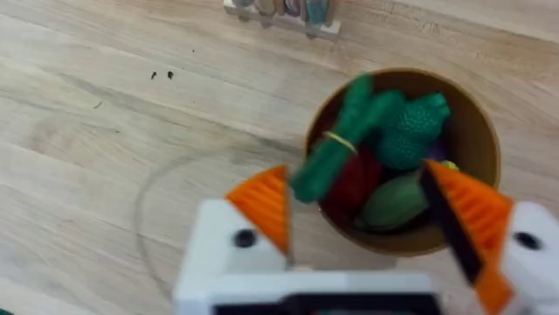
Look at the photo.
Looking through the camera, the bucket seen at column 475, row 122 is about 0.24 metres away.
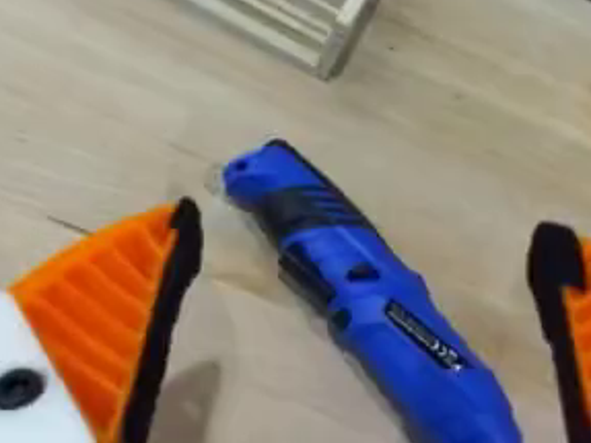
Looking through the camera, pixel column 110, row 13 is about 0.45 metres away.
